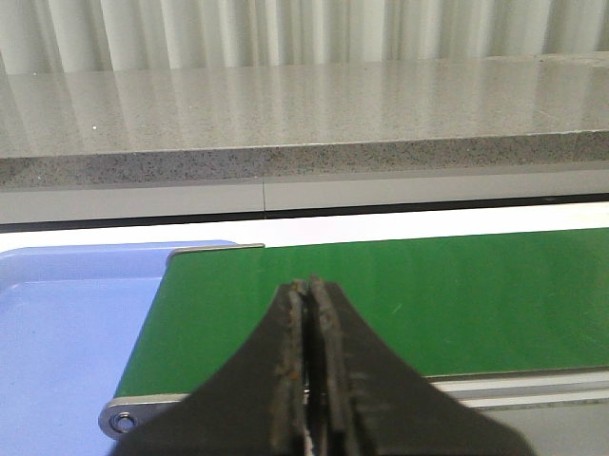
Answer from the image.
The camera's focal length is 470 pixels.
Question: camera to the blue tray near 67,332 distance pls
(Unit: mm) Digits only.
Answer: 394

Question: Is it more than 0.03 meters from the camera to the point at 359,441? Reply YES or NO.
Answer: YES

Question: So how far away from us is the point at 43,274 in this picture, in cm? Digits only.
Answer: 46

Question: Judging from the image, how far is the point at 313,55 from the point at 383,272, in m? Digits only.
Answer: 0.87

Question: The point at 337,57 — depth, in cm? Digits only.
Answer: 112

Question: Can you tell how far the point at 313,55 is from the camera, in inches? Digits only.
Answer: 44

